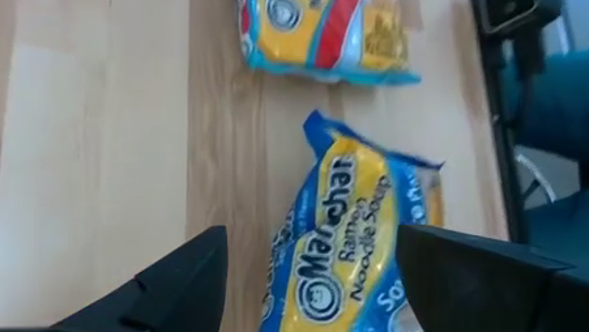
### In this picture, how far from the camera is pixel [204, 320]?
81mm

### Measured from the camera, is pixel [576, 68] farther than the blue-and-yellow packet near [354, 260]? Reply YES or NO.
YES

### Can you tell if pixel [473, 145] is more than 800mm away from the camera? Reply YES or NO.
NO

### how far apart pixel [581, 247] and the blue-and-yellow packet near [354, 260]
536mm

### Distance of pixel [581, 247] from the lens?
591mm

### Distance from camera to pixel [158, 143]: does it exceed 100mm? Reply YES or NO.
YES

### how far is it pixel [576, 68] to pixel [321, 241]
642mm

